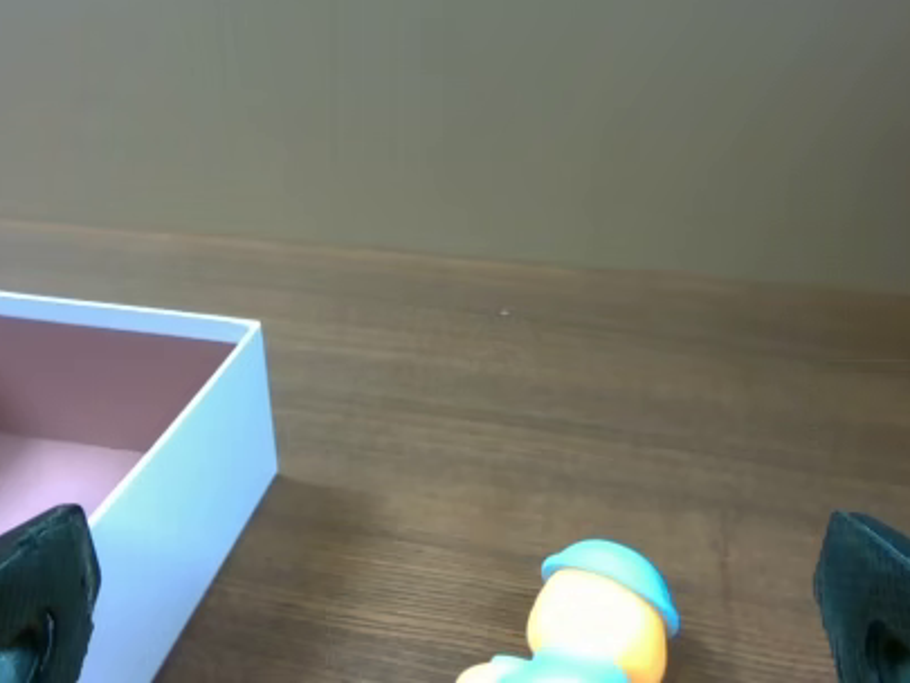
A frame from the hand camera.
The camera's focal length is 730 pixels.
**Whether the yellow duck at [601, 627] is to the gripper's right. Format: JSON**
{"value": true}

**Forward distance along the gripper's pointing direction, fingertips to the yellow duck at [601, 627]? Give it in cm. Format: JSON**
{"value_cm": 11.2}

